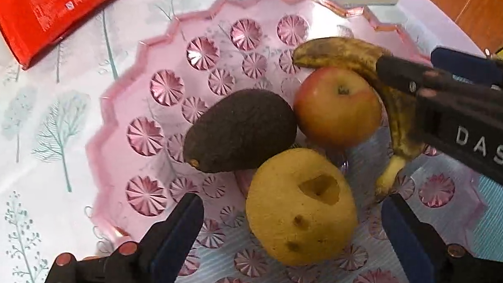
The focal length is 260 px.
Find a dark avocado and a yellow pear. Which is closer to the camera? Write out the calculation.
Dark avocado: at (241, 130), depth ≈ 16.1 cm
Yellow pear: at (301, 207), depth ≈ 12.8 cm
Comparison: 12.8 < 16.1
Answer: yellow pear
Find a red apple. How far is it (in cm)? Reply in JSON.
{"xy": [337, 107], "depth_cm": 17.0}
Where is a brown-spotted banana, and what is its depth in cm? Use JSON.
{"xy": [357, 55], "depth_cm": 19.1}
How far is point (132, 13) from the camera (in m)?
0.281
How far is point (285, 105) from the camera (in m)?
0.178
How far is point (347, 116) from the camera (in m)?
0.170
